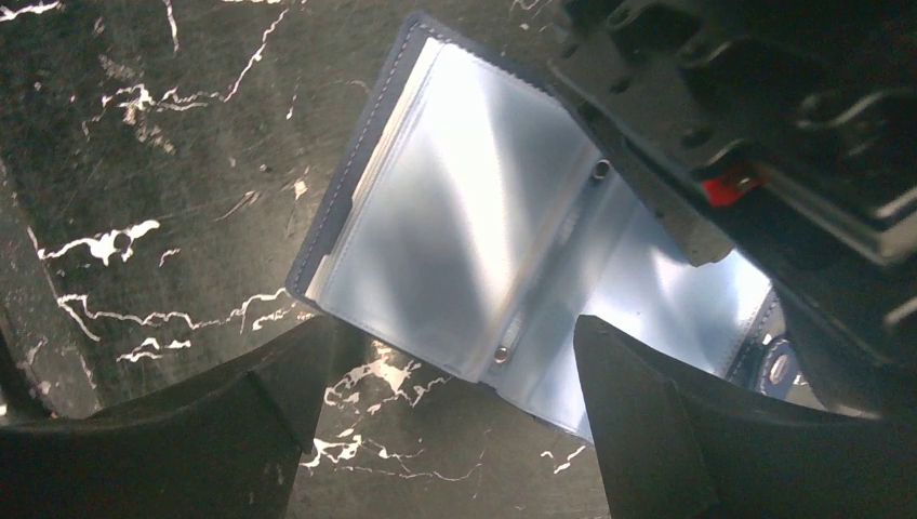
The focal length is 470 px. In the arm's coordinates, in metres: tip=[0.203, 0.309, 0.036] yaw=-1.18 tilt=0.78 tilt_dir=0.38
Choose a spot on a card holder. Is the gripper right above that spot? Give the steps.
Card holder: pixel (486, 237)
Where the gripper would land: (436, 308)
Offset right in the picture ≈ 0.018 m
Offset up in the picture ≈ 0.026 m
Picture right, in the arm's axes = (cos(yaw), sin(yaw)) = (cos(-1.18), sin(-1.18)) = (0.381, -0.925)
Picture up, in the arm's axes = (-sin(yaw), cos(yaw)) = (0.925, 0.381)
Move = offset right * picture right + offset up * picture up = 0.018 * (0.381, -0.925) + 0.026 * (0.925, 0.381) = (0.031, -0.007) m
New position = tip + move = (0.203, 0.309) + (0.031, -0.007) = (0.234, 0.302) m
Distance to move = sqrt(0.031^2 + (-0.007)^2) = 0.032 m
Lined up (within 0.02 m)? 0.032 >= 0.02, so no
